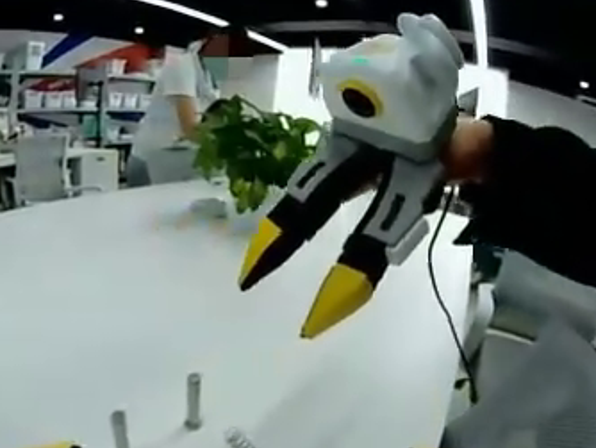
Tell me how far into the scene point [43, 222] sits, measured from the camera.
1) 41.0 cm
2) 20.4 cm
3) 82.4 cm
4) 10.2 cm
3
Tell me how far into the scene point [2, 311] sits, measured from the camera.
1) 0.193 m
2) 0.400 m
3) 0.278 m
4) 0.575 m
2
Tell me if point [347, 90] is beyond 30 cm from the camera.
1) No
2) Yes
1
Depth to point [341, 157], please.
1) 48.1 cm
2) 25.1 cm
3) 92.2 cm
2
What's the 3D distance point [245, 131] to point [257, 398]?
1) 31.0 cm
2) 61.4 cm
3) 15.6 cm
2
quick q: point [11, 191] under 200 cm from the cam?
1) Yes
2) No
2
